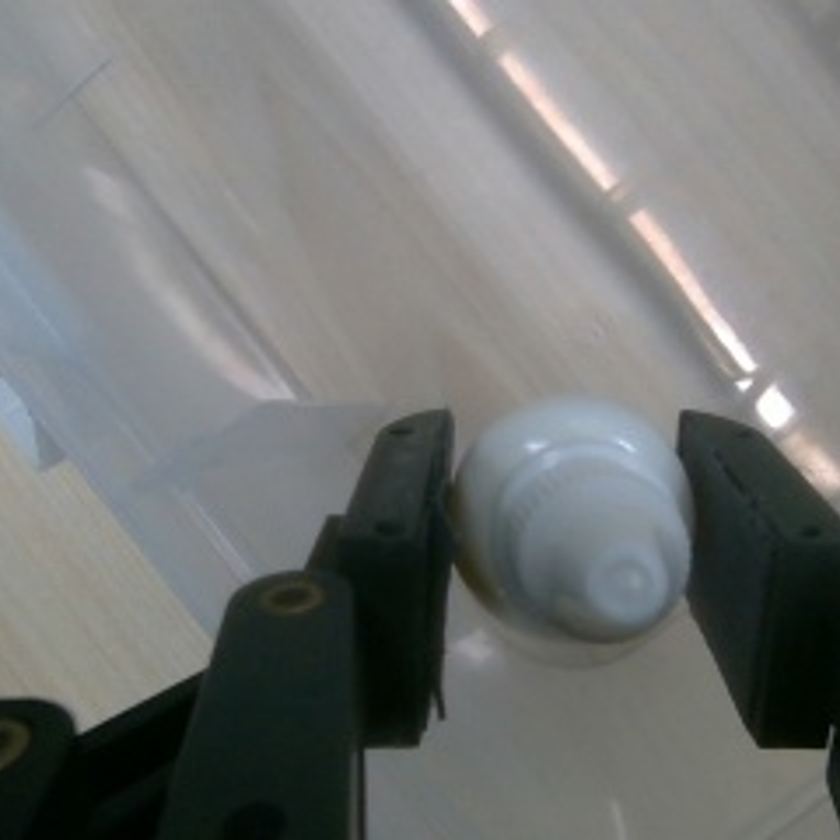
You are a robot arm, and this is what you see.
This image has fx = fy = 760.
How much is the width of the small white bottle in mm?
=> 28 mm.
Depth to the small white bottle, please. (Unit: mm)
=> 81 mm.
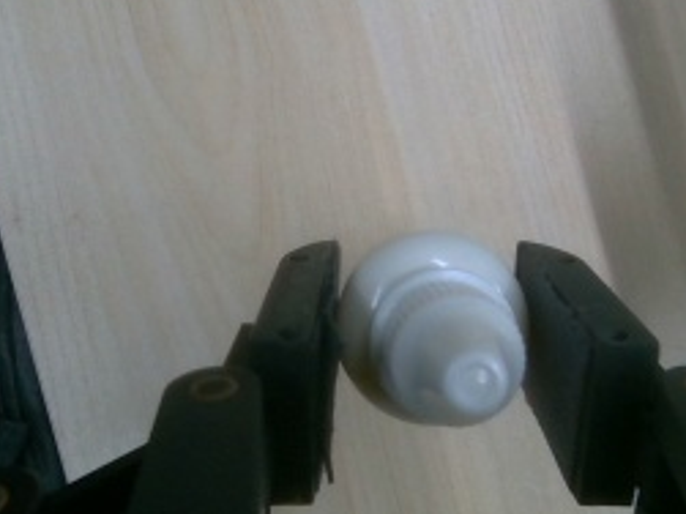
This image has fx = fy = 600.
How much is the width of the small bottle in mm?
=> 28 mm.
Depth to the small bottle, please. (Unit: mm)
=> 80 mm.
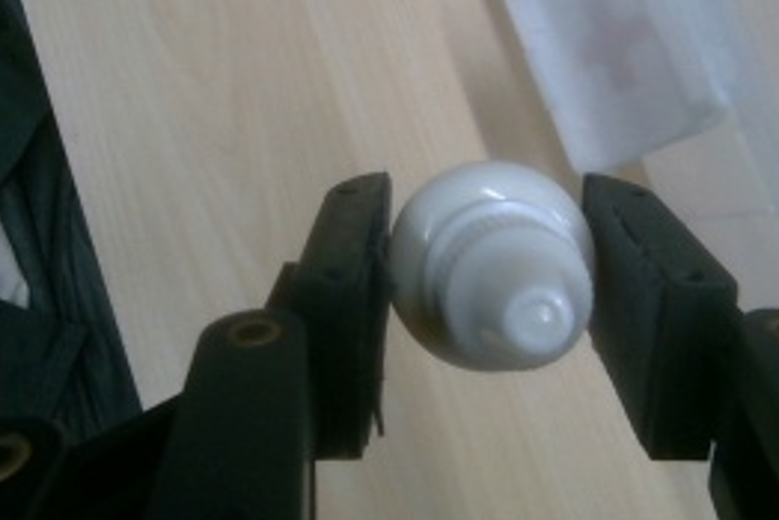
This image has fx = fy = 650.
Depth to the small bottle, please. (Unit: mm)
=> 80 mm.
